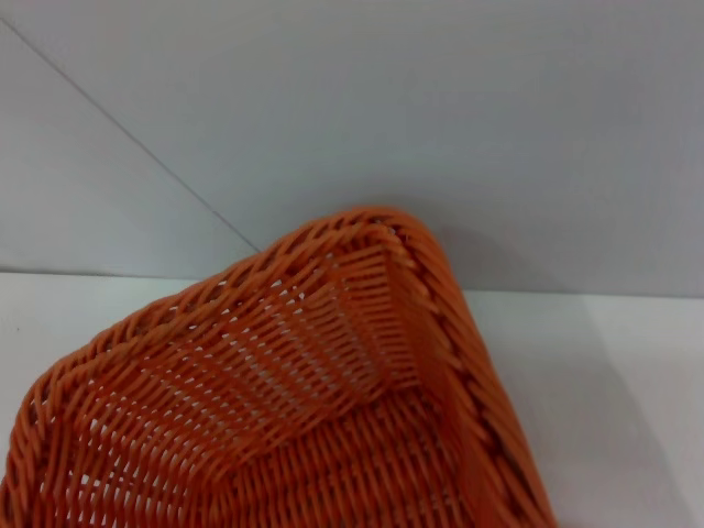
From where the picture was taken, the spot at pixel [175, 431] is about 31 centimetres away.
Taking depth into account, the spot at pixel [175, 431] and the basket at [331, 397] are 7 centimetres apart.
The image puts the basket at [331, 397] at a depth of 31 centimetres.
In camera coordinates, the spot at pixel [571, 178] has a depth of 23 centimetres.
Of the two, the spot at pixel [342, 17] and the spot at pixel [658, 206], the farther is the spot at pixel [658, 206].
